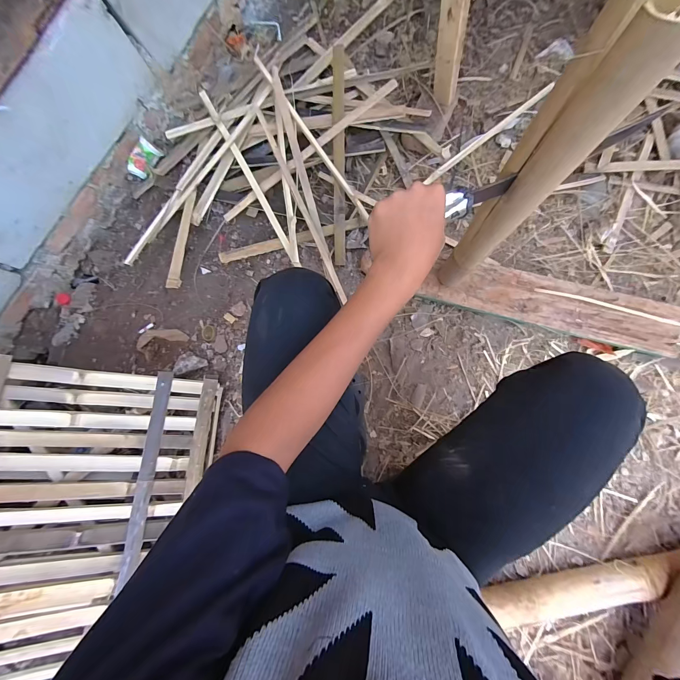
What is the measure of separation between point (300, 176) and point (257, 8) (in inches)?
23.06

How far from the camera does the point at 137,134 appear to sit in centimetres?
79.0

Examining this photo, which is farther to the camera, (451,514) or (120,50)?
(120,50)

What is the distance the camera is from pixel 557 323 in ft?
2.18

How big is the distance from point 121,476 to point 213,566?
0.64 meters

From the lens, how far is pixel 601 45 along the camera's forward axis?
218mm

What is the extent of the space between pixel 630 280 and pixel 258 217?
3.060 ft

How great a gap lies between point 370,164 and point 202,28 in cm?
58.0

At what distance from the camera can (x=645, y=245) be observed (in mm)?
694

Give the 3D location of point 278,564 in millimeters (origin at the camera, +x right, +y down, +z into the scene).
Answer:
(-51, 187, 247)

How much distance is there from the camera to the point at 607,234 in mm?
698

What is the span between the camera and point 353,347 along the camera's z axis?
0.991ft

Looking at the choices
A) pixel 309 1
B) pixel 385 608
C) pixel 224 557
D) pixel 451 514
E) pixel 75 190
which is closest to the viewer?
pixel 224 557

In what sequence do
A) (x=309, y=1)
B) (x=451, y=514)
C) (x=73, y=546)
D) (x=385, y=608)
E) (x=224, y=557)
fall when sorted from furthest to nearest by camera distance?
(x=309, y=1) > (x=73, y=546) > (x=451, y=514) > (x=385, y=608) > (x=224, y=557)

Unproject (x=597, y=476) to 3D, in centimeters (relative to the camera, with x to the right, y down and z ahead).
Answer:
(30.6, 16.2, 35.2)

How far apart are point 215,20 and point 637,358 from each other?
4.507 ft

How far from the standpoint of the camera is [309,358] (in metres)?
0.30

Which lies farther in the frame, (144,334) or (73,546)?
(144,334)

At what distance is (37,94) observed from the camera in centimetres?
60.2

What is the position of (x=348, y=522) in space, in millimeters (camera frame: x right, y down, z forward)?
(11, 237, 384)

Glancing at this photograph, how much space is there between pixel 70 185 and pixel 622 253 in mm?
1355

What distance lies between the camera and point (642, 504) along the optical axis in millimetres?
638

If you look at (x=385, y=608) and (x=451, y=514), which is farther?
(x=451, y=514)
